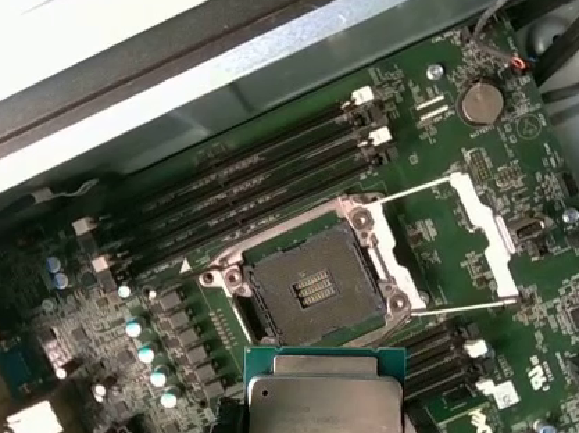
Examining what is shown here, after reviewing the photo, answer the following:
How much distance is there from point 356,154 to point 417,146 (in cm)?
3.1

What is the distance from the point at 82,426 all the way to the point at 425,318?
0.625 feet

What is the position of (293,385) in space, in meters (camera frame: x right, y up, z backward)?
(0.001, -0.046, -0.147)

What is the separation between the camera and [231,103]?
22.1 cm

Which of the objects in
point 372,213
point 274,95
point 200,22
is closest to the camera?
point 200,22

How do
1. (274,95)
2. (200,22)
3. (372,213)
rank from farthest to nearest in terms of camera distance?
(372,213) → (274,95) → (200,22)

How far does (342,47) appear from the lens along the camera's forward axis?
0.214 m

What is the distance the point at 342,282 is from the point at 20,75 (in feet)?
0.674

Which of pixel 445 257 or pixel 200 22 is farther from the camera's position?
pixel 445 257

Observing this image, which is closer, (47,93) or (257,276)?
(47,93)

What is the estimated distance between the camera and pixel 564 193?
27.8cm

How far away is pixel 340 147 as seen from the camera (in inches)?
10.90

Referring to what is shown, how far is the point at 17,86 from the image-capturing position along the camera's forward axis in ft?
0.984

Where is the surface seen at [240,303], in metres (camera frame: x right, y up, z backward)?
(-0.025, -0.045, -0.283)

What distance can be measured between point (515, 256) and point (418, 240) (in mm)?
52

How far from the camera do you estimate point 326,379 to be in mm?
148

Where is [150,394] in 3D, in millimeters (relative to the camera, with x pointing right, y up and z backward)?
(-74, -95, -290)

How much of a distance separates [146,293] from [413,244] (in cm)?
14.0

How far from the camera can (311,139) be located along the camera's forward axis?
0.277 metres

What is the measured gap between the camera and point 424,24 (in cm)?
24.2

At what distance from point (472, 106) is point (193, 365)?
19.3cm

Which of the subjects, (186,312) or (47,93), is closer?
(47,93)

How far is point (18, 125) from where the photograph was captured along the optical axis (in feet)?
0.424
